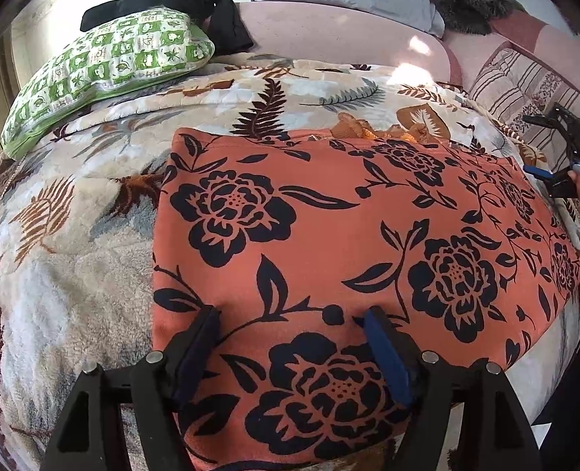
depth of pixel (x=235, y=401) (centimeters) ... 8.3
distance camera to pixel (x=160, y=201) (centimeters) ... 13.8
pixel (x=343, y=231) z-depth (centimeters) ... 13.9
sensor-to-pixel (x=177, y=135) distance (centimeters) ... 17.4
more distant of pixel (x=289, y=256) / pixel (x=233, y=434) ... pixel (x=289, y=256)
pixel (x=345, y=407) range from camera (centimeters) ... 8.3
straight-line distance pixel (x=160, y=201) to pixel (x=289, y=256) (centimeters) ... 9.0
